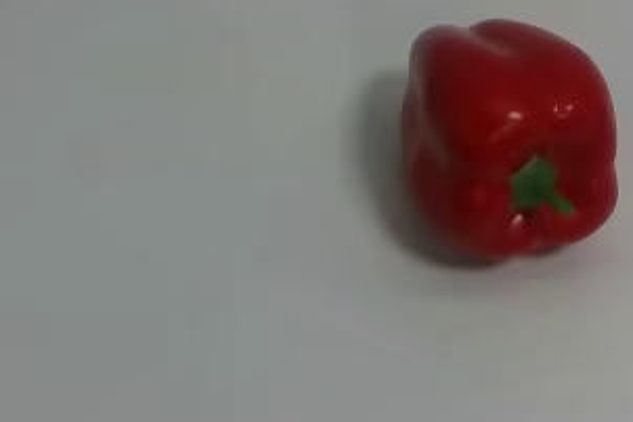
Using the camera axes x right, y down, z forward, what are the x, y, z coordinates of the bell pepper in cm? (7.1, -1.5, 42.2)
